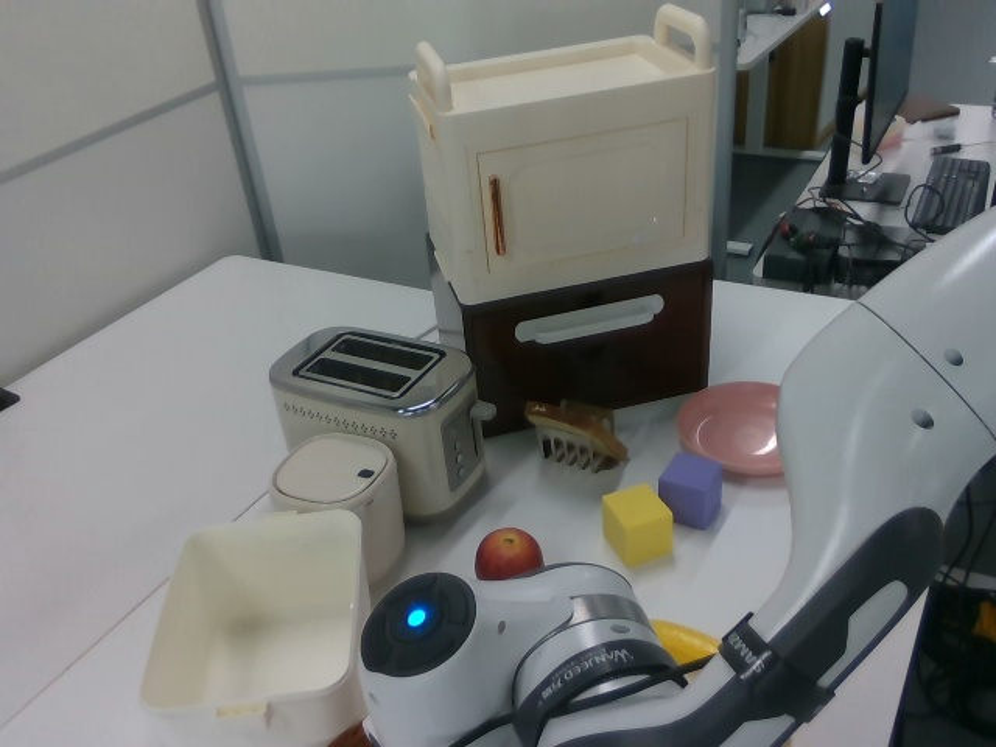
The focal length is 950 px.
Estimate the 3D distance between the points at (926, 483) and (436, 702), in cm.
27.7
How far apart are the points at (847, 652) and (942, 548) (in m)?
0.071
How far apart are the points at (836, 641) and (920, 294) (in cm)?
18.1
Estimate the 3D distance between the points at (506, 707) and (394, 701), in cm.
7.2
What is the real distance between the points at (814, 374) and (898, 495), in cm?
7.8
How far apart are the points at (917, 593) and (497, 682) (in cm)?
22.8
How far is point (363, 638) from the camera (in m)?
0.538
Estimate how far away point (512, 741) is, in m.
0.576
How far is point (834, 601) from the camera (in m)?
0.462
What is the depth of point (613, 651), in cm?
52.6
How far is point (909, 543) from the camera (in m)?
0.464
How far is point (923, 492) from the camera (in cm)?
47.3
